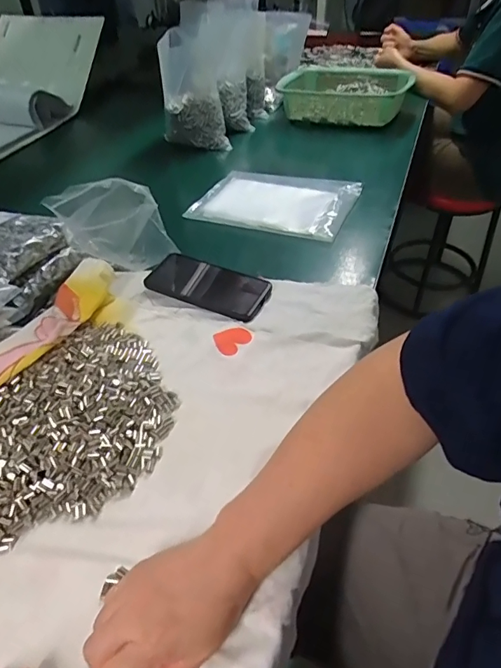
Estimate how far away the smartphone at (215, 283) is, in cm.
61.6
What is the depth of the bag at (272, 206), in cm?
78.3
